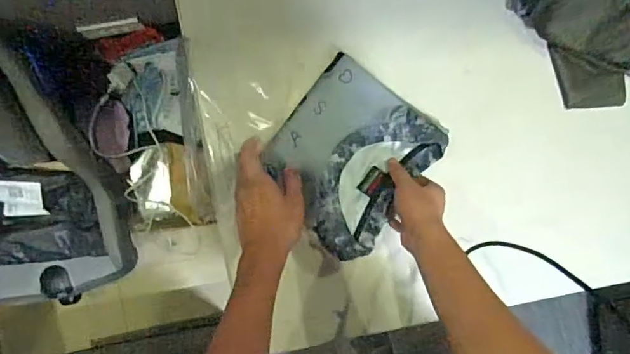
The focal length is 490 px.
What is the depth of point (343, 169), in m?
0.64
